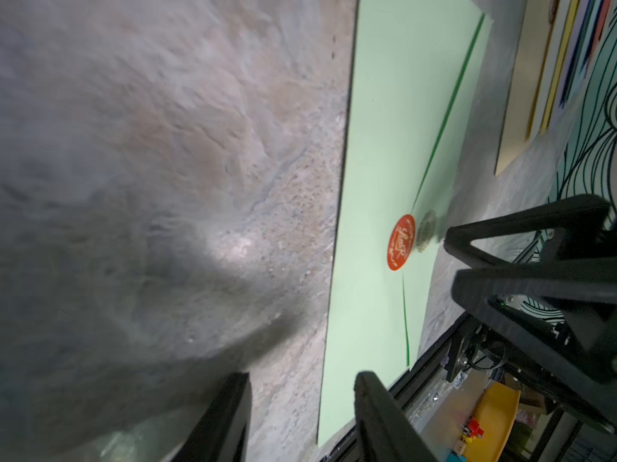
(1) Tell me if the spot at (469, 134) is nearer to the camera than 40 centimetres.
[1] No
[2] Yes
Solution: 2
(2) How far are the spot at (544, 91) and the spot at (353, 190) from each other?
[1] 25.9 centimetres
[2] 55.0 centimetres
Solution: 1
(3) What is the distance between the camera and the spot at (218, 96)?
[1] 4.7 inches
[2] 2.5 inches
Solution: 2
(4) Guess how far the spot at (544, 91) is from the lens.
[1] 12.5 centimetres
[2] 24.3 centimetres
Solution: 2
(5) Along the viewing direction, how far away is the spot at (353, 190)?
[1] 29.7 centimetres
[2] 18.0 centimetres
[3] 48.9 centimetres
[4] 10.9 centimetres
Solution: 4
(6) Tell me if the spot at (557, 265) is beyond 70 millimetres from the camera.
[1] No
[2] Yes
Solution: 2
